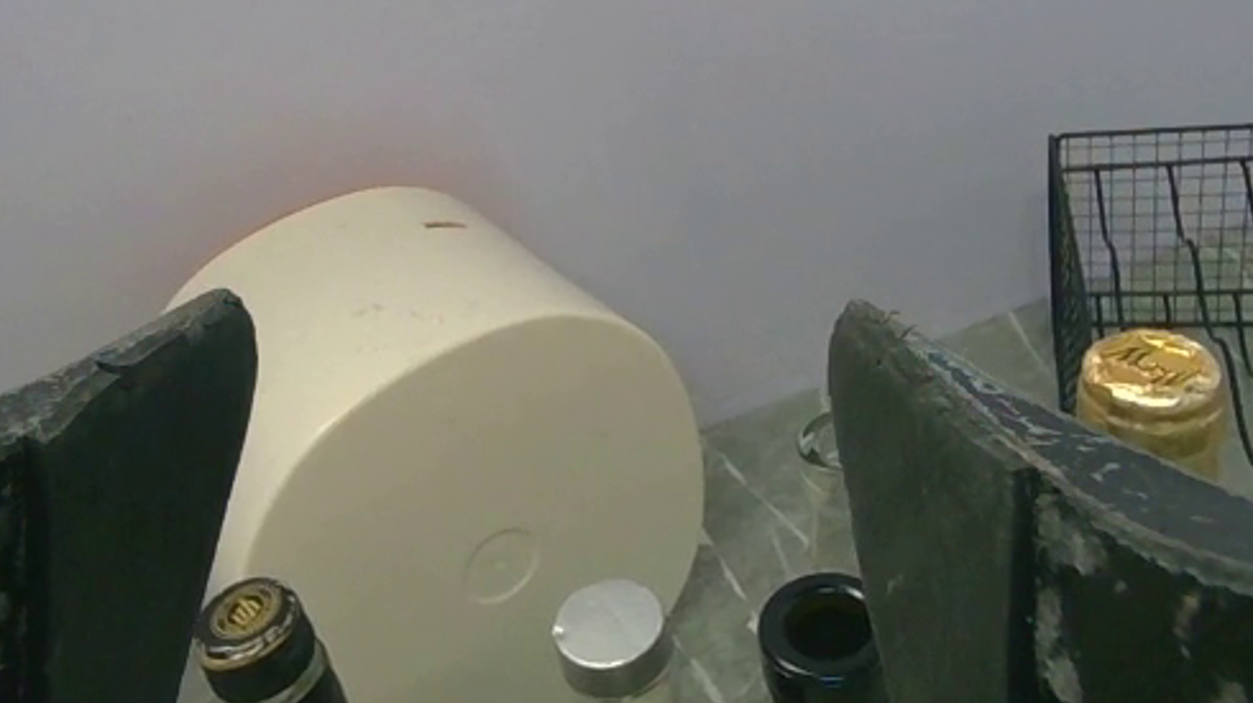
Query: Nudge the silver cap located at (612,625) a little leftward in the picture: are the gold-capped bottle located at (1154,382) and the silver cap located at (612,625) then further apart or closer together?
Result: Further apart.
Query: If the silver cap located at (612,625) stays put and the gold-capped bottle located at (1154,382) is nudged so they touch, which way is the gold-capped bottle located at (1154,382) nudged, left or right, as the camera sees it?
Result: Left.
